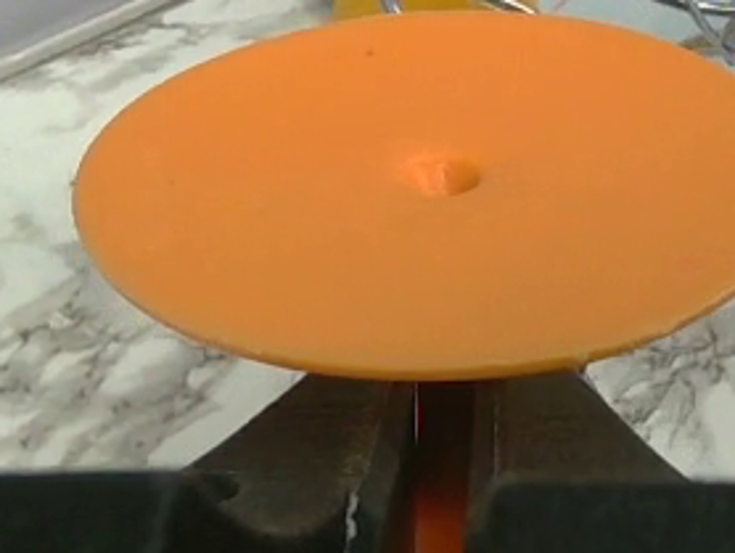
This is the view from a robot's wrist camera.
1. How far back from the lens is the surface at [315, 398], in inches? Digits only.
4.0
2. distance from the surface at [432, 432] to the surface at [315, 398], in inches? Digits only.
0.6
3. In this photo, does the surface at [11, 104] lie less than 40 inches from the point the shot was taken from?
Yep
4. How far back is the surface at [33, 67] relative to the surface at [429, 128], as seen by the camera, in inches? Digits only.
20.0
5. How much distance separates the camera from the surface at [458, 109], in inches? Digits only.
4.7
6. Camera distance of the surface at [432, 432], in inches? Digits only.
4.3
7. How far are the surface at [429, 128] and the surface at [11, 104] from each other, in inches? Digits only.
21.2
